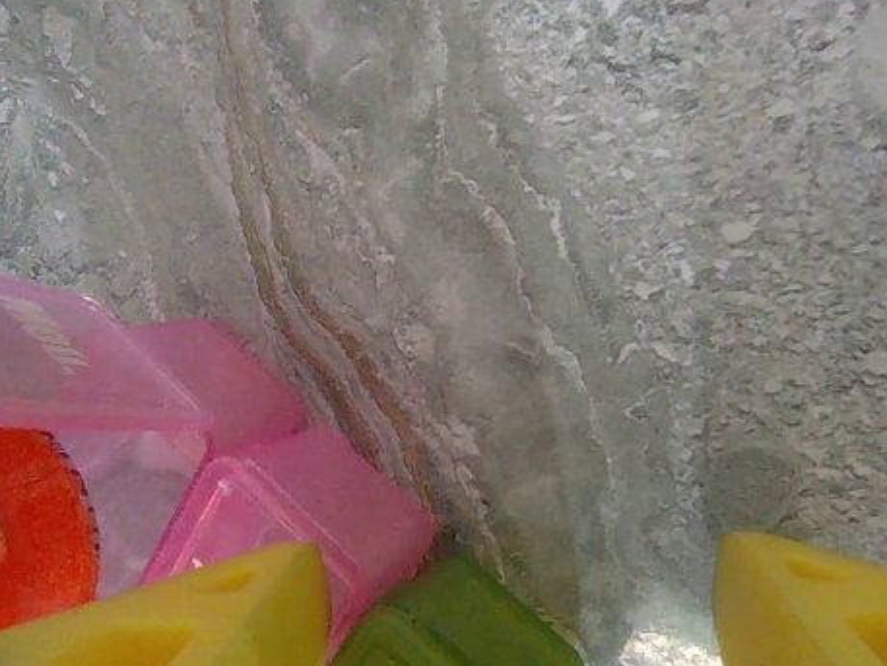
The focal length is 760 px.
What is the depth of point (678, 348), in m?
0.097
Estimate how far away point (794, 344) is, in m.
0.091
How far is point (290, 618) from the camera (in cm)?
8.0
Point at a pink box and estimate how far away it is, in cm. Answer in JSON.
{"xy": [301, 488], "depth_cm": 10.2}
